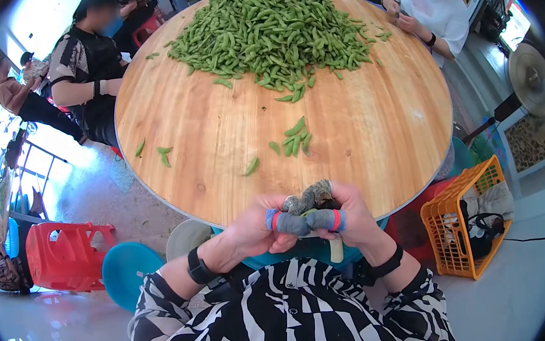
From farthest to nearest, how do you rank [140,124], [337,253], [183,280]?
[140,124], [337,253], [183,280]

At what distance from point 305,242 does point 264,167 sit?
0.540ft

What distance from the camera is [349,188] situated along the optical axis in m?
0.256

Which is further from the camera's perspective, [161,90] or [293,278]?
[161,90]

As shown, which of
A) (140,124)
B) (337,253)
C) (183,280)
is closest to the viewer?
(183,280)

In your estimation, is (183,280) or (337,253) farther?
(337,253)

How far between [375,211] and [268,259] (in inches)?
8.97

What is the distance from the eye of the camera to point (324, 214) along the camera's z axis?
23.6cm

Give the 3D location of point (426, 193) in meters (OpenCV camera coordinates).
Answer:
(0.635, 0.081, 0.648)

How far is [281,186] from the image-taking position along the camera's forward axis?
371 mm

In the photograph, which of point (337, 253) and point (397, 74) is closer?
point (337, 253)

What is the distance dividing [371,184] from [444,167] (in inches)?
26.27

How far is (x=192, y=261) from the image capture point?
10.39 inches

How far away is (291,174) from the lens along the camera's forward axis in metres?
0.378

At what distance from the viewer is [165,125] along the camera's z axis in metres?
0.424

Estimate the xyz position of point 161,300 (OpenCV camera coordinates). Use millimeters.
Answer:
(-177, 203, 235)

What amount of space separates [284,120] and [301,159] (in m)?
0.093

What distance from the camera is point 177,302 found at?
24.8 cm

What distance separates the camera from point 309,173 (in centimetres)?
37.6

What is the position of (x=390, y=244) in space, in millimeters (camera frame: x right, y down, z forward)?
(181, 108, 253)

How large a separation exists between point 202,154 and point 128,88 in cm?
41.3

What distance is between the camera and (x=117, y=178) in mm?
1175

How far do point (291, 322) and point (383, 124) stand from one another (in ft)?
1.403
